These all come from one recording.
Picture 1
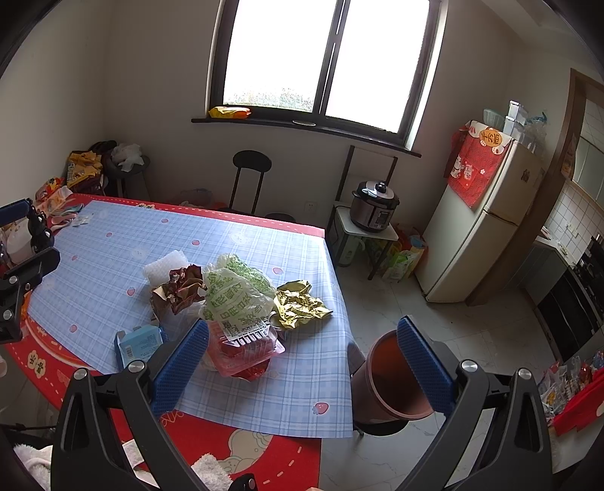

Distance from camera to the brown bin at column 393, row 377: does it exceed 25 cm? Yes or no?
yes

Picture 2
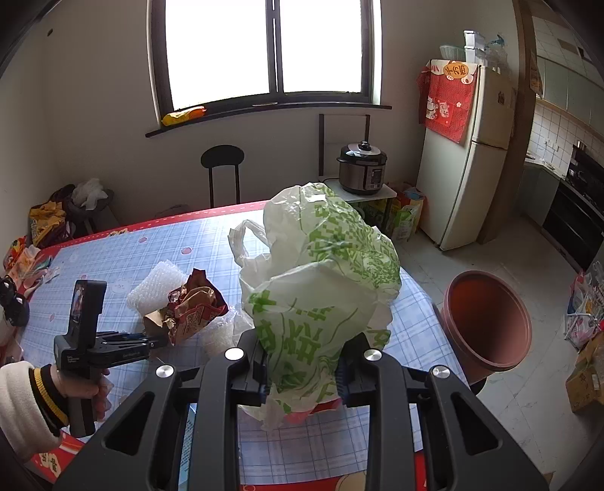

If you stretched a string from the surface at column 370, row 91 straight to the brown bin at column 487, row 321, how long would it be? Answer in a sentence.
The distance of the surface at column 370, row 91 from the brown bin at column 487, row 321 is about 162 cm.

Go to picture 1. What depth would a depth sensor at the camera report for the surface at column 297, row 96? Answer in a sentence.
From where the picture was taken, the surface at column 297, row 96 is about 130 cm away.

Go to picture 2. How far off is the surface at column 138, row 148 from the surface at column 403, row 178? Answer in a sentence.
The surface at column 138, row 148 lies at a distance from the surface at column 403, row 178 of about 194 cm.

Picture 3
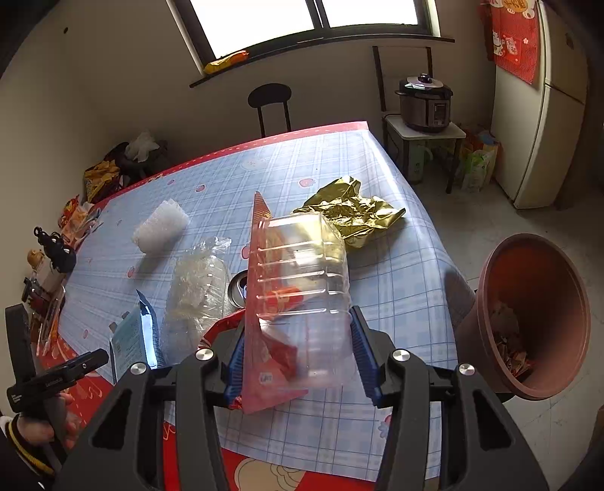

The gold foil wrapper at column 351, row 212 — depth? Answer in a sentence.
The gold foil wrapper at column 351, row 212 lies at roughly 30 cm from the camera.

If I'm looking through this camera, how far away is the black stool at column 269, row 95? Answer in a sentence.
Along the camera's viewing axis, the black stool at column 269, row 95 is 96 cm out.

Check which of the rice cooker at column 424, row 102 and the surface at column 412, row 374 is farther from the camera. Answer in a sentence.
Out of the rice cooker at column 424, row 102 and the surface at column 412, row 374, the one further from the camera is the rice cooker at column 424, row 102.

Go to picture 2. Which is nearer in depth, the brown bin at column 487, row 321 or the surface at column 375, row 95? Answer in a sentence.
Depth-wise, of the brown bin at column 487, row 321 and the surface at column 375, row 95, the nearer is the brown bin at column 487, row 321.

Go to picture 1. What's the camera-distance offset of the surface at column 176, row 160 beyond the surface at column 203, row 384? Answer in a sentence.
The distance from the camera to the surface at column 176, row 160 exceeds that to the surface at column 203, row 384 by 98 cm.

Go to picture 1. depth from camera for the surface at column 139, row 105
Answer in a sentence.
Seen from the camera, the surface at column 139, row 105 lies at a depth of 104 cm.

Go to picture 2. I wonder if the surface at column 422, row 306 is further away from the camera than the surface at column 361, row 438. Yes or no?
yes

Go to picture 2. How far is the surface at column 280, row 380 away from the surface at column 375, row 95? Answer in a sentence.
A straight line from the surface at column 280, row 380 to the surface at column 375, row 95 would be 177 cm long.

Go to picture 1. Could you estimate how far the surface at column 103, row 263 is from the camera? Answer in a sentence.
Relative to the camera, the surface at column 103, row 263 sits at a depth of 52 cm.

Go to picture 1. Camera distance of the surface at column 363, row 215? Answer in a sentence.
Seen from the camera, the surface at column 363, row 215 lies at a depth of 137 cm.

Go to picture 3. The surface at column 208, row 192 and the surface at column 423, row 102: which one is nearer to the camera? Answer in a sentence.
Comparing the surface at column 208, row 192 and the surface at column 423, row 102, the smaller distance from the camera belongs to the surface at column 208, row 192.

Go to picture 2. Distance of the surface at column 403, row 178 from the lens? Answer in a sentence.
The surface at column 403, row 178 appears at a camera distance of 173 cm.

